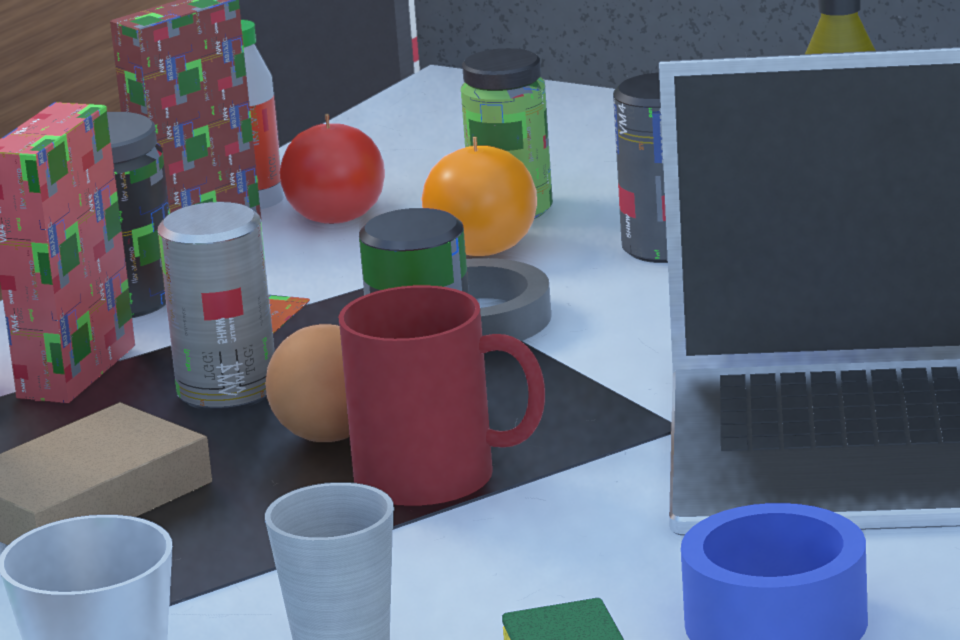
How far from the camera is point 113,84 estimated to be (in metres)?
2.664

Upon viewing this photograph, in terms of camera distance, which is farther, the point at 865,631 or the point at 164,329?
the point at 164,329

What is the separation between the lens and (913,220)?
1.994 m

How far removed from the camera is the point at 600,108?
2543mm

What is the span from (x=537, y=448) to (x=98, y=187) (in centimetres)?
35.5

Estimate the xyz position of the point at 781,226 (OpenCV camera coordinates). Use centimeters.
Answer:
(19.1, -5.9, 200.2)

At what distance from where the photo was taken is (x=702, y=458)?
6.233ft

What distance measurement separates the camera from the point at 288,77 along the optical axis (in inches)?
175.38

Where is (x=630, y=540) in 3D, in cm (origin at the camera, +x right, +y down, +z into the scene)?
(8.7, 12.8, 183.3)

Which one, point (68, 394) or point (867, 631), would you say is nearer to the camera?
point (867, 631)

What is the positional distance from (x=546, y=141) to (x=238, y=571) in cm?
58.7

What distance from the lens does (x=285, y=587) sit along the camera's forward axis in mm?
1674

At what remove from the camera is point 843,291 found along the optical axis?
2.006 metres

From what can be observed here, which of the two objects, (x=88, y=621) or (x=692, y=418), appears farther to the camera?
(x=692, y=418)

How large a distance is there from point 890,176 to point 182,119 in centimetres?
56.3

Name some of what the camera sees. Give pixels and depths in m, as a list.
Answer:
- jar (509, 111): 2.279 m

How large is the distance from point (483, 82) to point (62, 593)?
29.67 inches

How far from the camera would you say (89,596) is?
1.626 meters
